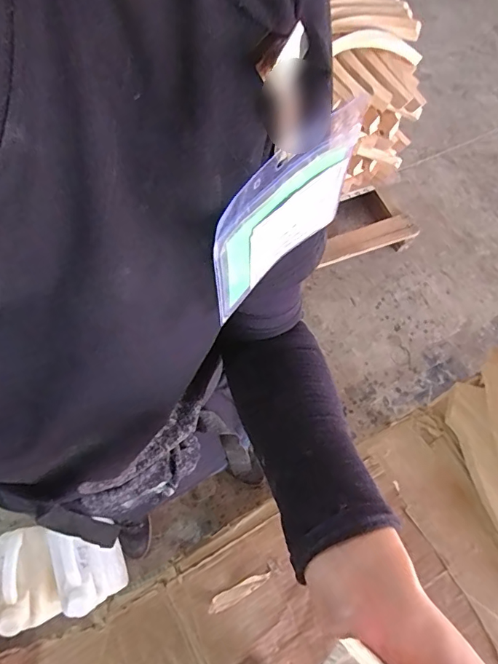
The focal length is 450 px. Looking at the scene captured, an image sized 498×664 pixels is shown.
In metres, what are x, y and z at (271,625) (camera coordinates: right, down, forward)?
(0.026, 0.349, 0.537)

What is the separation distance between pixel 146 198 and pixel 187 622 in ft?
1.753

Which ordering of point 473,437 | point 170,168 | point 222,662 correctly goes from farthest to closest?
point 473,437
point 222,662
point 170,168

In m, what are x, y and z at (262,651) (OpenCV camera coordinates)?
(0.016, 0.372, 0.526)

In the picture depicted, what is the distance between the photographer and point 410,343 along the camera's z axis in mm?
1504

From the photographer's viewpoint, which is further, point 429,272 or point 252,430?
point 429,272

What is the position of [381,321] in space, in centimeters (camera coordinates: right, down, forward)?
(45.4, -3.6, 154.1)

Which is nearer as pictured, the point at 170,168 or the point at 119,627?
the point at 170,168

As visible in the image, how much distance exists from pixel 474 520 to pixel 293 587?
255 mm

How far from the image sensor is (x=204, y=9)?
0.152 m

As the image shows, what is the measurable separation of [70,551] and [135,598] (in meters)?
0.550

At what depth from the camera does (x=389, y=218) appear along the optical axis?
1600 mm

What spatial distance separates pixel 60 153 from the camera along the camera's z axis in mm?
172

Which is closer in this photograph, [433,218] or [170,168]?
[170,168]

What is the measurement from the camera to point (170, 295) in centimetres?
21.9

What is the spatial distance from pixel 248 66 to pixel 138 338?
0.129 m

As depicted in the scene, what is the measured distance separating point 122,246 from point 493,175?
1.981 m

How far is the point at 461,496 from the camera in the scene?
609 mm

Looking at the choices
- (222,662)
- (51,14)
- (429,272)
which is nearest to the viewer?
(51,14)

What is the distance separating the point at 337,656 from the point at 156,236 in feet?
0.617

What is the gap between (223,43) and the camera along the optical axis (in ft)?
0.520

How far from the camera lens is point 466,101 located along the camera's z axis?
1.925 m

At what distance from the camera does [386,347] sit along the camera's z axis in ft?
4.954
